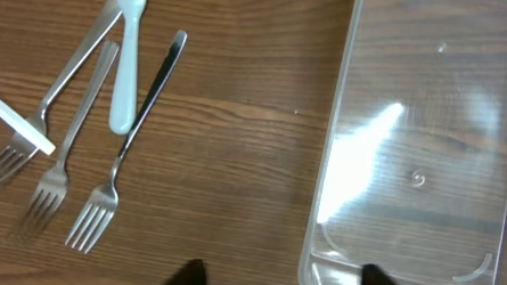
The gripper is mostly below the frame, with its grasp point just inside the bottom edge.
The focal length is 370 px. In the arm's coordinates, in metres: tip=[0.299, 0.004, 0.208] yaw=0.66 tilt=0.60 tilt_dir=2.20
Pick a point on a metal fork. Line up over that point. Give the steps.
Metal fork: at (51, 189)
Spot straight below the gripper: (276, 224)
Error right in the image: about -0.188 m
Error up in the image: about 0.025 m
Image right, in the arm's axes = (cos(yaw), sin(yaw)) = (cos(0.66), sin(0.66)) = (0.790, 0.613)
Image up, in the arm's axes = (-sin(yaw), cos(yaw)) = (-0.613, 0.790)
Move = error right * image right + error up * image up = -0.188 * (0.790, 0.613) + 0.025 * (-0.613, 0.790) = (-0.164, -0.095) m
New position = tip + move = (0.299, 0.004) + (-0.164, -0.095) = (0.135, -0.091) m
Distance to move = sqrt((-0.164)^2 + (-0.095)^2) = 0.190 m
Lined up to begin with (within 0.02 m)? 0.190 >= 0.02, so no
